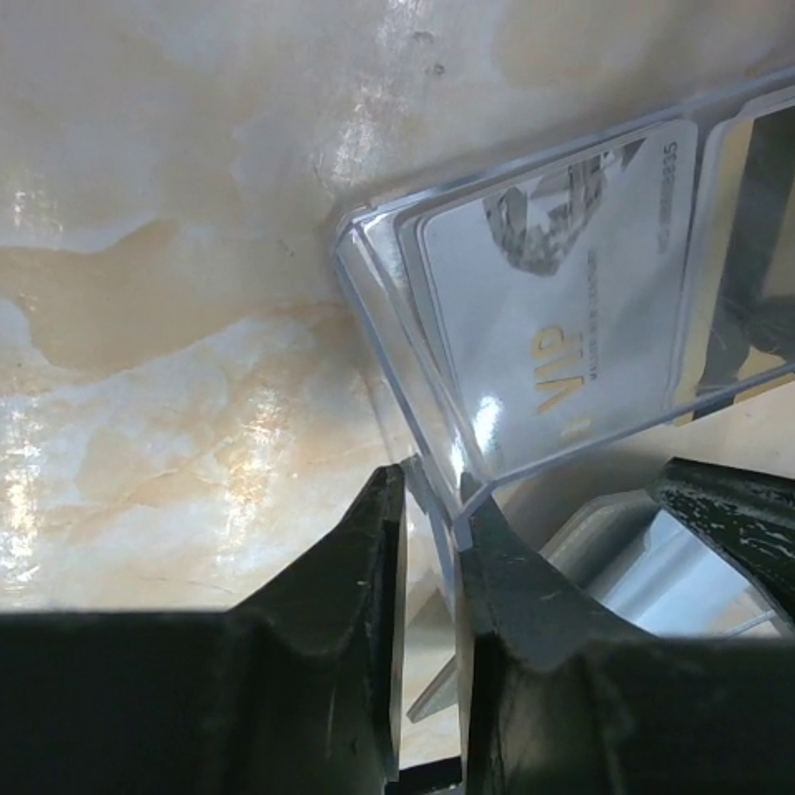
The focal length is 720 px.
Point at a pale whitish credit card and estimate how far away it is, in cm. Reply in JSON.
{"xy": [554, 255], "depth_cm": 14.5}
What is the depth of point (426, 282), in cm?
13.9
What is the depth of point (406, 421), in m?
0.166
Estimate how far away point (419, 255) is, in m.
0.134
